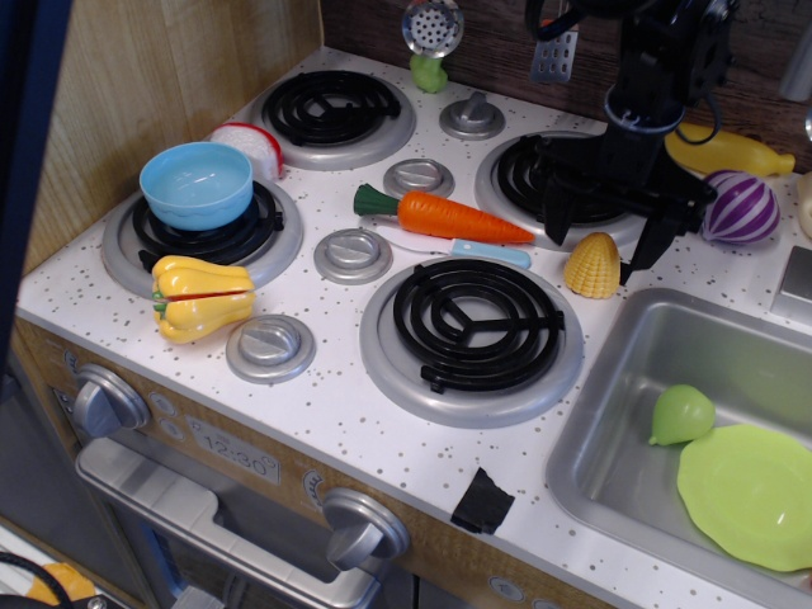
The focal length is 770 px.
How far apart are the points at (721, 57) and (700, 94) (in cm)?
1.9
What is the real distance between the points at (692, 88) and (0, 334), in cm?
32.3
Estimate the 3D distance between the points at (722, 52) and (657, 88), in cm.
3.3
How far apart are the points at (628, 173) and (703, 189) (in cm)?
4.3
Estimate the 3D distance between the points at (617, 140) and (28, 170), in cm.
33.0
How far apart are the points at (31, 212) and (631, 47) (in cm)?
30.8
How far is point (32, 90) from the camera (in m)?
0.135
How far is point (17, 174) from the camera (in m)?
0.141
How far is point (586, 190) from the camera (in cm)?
45.5
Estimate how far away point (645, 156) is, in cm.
41.0
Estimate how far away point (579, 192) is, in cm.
45.9
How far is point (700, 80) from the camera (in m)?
0.369
